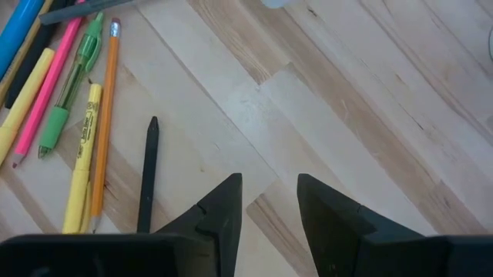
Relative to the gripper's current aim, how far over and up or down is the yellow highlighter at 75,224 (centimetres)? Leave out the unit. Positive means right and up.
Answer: [-14.5, -7.5]
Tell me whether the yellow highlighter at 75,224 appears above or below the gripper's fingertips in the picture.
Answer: below
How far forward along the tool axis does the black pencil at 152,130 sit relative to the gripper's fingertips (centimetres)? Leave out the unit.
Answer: 11.5
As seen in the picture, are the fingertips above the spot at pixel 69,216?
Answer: yes
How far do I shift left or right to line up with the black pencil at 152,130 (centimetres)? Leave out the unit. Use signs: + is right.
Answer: -9.4
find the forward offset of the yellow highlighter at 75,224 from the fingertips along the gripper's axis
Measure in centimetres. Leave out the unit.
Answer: 6.3
